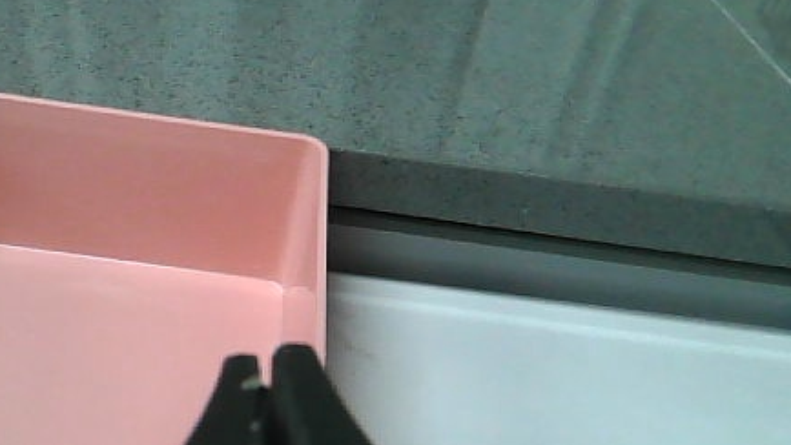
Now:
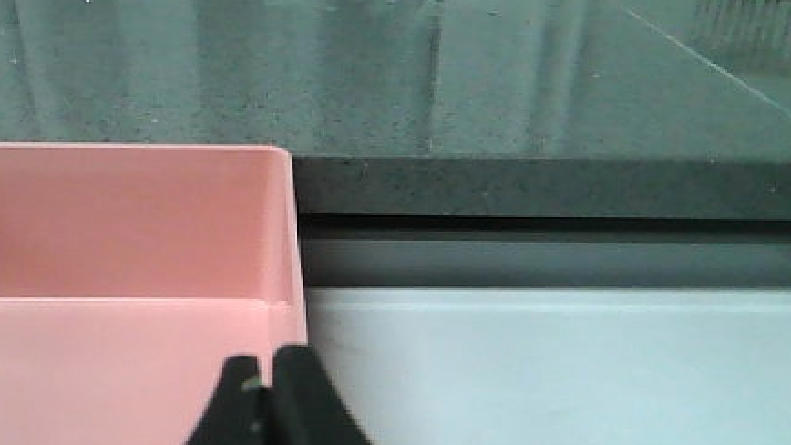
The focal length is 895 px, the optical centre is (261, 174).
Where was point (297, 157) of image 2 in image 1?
[335, 150]
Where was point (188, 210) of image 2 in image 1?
[215, 190]
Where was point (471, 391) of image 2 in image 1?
[478, 417]
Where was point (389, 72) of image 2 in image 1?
[441, 44]
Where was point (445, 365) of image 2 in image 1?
[456, 383]
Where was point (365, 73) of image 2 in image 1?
[416, 43]
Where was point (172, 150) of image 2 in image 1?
[205, 130]
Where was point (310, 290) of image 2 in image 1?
[329, 277]
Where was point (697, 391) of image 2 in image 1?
out of view
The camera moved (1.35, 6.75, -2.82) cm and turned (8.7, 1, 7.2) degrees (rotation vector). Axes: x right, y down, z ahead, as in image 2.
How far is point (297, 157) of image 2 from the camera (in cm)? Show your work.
Same point in image 1: (335, 150)
Lens distortion: small
Corrected for the turn = (335, 150) rotated by (-8.7, -1, -7.2) degrees = (325, 278)
Shift in y = 278 - 157 = 121 px
Pixels from centre = 278 - 174 = 104 px
Depth = (focal length * move down - pixels from centre * move ahead) / shift = (895 * 6.75 - 104 * (-2.82)) / 121 = (6041.25 - (-293.28)) / 121 = 6334.53 / 121 = 52.4 cm
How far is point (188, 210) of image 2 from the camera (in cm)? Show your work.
Same point in image 1: (215, 190)
Lens distortion: small
Corrected for the turn = (215, 190) rotated by (-8.7, -1, -7.2) degrees = (210, 334)
Shift in y = 334 - 210 = 124 px
Pixels from centre = 334 - 174 = 160 px
Depth = (focal length * move down - pixels from centre * move ahead) / shift = (895 * 6.75 - 160 * (-2.82)) / 124 = (6041.25 - (-451.2)) / 124 = 6492.45 / 124 = 52.4 cm
